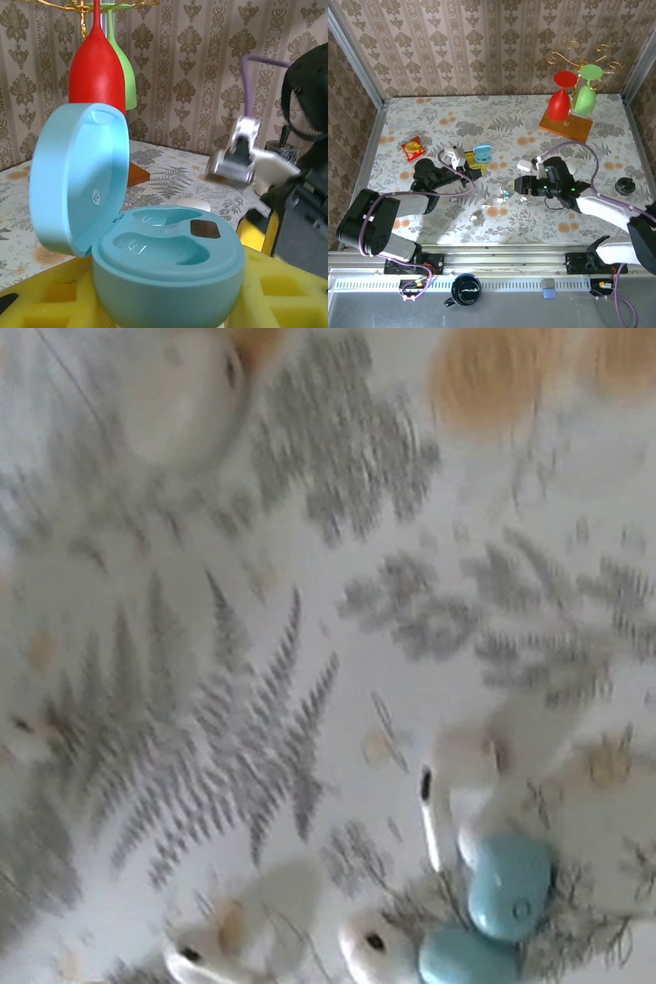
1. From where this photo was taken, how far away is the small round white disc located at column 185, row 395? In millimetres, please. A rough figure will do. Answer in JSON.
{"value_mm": 296}
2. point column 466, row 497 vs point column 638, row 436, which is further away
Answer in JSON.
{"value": "point column 466, row 497"}
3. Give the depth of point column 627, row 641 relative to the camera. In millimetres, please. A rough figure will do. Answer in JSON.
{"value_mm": 191}
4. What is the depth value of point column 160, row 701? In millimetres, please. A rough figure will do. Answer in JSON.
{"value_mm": 301}
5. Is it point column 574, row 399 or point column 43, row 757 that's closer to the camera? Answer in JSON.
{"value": "point column 574, row 399"}
